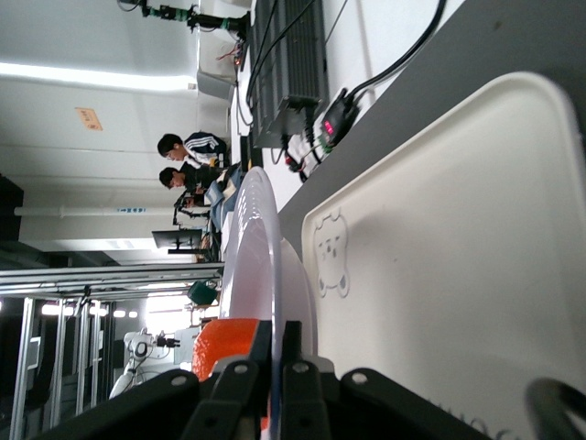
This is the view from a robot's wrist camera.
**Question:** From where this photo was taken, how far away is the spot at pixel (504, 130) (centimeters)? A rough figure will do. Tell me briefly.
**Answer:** Approximately 19 centimetres.

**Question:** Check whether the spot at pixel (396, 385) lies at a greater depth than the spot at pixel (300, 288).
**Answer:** no

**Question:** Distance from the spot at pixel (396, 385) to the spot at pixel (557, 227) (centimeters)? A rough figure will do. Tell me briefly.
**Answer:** They're about 11 centimetres apart.

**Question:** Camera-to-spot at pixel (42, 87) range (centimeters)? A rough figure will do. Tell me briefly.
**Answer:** Estimated at 292 centimetres.

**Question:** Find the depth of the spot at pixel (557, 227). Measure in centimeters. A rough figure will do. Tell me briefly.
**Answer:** About 16 centimetres from the camera.

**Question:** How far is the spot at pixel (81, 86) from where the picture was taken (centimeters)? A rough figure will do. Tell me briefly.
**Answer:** About 295 centimetres from the camera.

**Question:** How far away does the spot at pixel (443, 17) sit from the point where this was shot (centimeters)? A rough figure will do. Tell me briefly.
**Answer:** Maybe 25 centimetres.

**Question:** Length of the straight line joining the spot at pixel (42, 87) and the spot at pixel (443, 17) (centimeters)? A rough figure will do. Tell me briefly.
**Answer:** About 360 centimetres apart.

